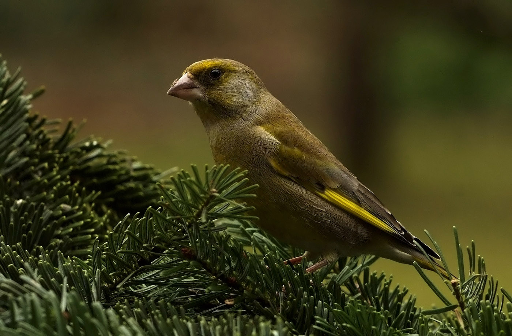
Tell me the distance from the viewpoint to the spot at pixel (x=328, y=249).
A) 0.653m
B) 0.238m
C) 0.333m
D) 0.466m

C

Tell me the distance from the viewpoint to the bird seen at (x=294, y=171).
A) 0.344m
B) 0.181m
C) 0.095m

A

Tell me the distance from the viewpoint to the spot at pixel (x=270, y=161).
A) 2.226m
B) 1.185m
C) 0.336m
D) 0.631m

C

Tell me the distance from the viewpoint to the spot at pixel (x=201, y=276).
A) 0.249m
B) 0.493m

A

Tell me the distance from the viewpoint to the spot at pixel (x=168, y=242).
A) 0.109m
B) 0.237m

B

